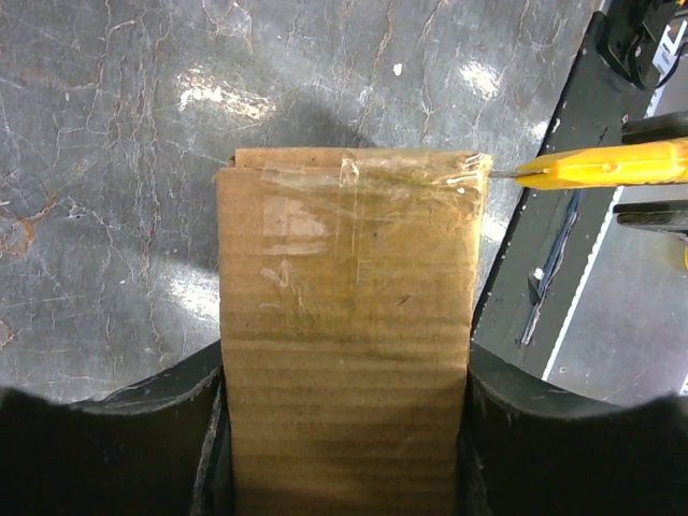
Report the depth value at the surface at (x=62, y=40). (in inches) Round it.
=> 7
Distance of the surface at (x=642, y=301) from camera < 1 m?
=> yes
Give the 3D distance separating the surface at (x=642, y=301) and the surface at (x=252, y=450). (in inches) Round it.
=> 21
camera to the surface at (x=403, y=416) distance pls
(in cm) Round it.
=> 8
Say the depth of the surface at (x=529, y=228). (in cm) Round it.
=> 35
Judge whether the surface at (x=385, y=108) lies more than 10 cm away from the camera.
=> yes
